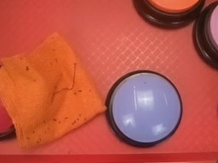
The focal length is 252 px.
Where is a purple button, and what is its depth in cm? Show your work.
Position in the image: (143, 107)
Edges: (144, 71), (144, 146)
Apparent size = 146 - 71 = 75 px
Actual size ≈ 8.0 cm
Distance = focal length * actual size / apparent size = 252 * 8.0 / 75 = 26.9 cm
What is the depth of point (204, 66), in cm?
29.6
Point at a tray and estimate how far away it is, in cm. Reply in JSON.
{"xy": [120, 36], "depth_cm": 29.7}
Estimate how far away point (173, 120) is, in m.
0.265
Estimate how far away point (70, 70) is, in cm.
27.2
